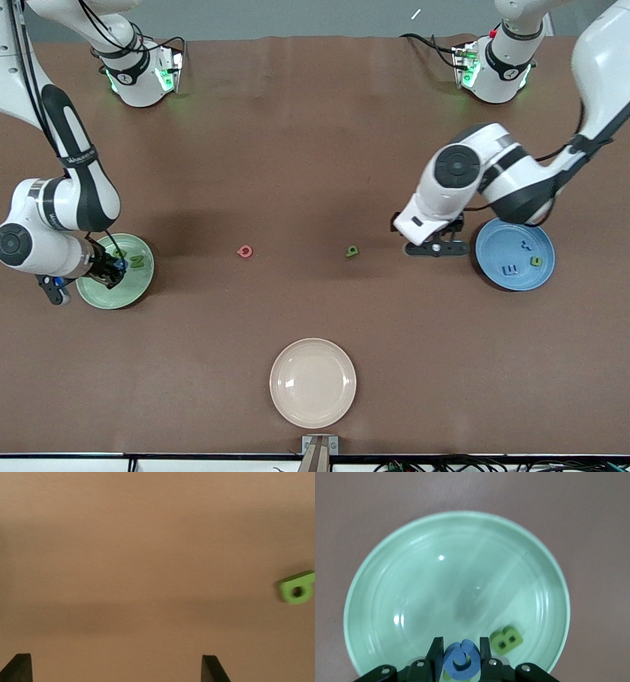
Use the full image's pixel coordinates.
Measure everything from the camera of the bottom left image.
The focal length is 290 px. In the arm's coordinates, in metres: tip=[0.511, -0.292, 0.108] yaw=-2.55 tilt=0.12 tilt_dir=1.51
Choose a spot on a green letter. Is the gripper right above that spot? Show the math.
Green letter: pixel (298, 587)
Spot straight below the gripper: (132, 604)
Gap right in the image: about 0.151 m
Gap up in the image: about 0.017 m
Image right, in the arm's axes = (cos(yaw), sin(yaw)) = (cos(-2.55), sin(-2.55)) = (-0.830, -0.558)
Image up, in the arm's axes = (-sin(yaw), cos(yaw)) = (0.558, -0.830)
Move = gap right * image right + gap up * image up = 0.151 * (-0.830, -0.558) + 0.017 * (0.558, -0.830) = (-0.116, -0.098) m
Target = tip + move = (0.511, -0.292) + (-0.116, -0.098) = (0.395, -0.390) m
Distance to move = sqrt((-0.116)^2 + (-0.098)^2) = 0.152 m
Lined up (within 0.02 m)? 0.152 >= 0.02, so no
